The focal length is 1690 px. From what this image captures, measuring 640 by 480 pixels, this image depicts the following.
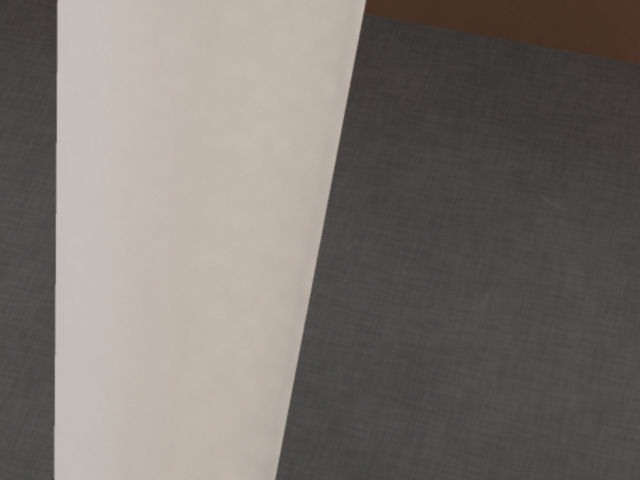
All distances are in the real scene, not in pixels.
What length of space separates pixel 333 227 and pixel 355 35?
0.555 m

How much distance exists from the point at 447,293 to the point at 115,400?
46.4 cm

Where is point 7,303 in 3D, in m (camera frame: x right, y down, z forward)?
(-0.182, 0.037, 0.985)

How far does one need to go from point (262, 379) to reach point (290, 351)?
0.047 ft

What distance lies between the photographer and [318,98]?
44.4 cm

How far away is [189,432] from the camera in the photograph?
538 millimetres

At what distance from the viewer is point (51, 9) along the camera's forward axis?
110.9cm

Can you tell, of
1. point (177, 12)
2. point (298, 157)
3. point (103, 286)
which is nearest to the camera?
point (177, 12)

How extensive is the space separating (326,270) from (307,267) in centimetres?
47.3

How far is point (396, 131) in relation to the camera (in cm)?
104.1

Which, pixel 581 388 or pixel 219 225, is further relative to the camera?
pixel 581 388

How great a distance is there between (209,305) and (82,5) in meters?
0.106

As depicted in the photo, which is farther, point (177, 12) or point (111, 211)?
point (111, 211)

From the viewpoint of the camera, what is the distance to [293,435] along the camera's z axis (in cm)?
92.9

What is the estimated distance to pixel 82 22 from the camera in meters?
0.426

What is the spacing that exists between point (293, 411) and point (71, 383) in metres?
0.398

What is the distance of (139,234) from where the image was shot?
0.467 meters

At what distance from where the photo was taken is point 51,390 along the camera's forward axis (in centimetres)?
95.1

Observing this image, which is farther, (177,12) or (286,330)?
(286,330)

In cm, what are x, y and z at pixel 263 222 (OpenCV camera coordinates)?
(-1.6, -0.5, 46.8)

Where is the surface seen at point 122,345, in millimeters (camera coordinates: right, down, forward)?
(-59, 32, 509)

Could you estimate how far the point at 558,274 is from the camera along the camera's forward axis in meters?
0.978

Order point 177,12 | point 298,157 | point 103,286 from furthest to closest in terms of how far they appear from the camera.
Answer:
point 103,286, point 298,157, point 177,12
